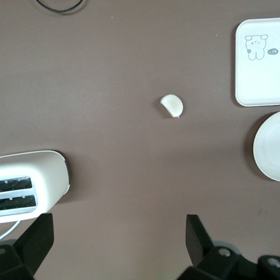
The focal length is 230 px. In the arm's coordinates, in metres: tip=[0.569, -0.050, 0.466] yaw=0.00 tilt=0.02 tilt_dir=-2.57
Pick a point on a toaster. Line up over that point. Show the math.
Toaster: at (6, 187)
Going straight down, the gripper lands at: (132, 148)
Offset right in the image ~ -0.285 m
Offset up in the image ~ -0.066 m
Image right, in the arm's axes = (cos(yaw), sin(yaw)) = (cos(0.00), sin(0.00)) = (1.000, 0.000)
Image up, in the arm's axes = (-sin(yaw), cos(yaw)) = (0.000, 1.000)
Move = offset right * image right + offset up * image up = -0.285 * (1.000, 0.000) + (-0.066) * (0.000, 1.000) = (-0.285, -0.066) m
New position = tip + move = (0.569, -0.050) + (-0.285, -0.066) = (0.284, -0.116) m
Length of the move = sqrt((-0.285)**2 + (-0.066)**2) = 0.293 m
Lined up before the move (within 0.02 m)? 0.293 >= 0.02, so no
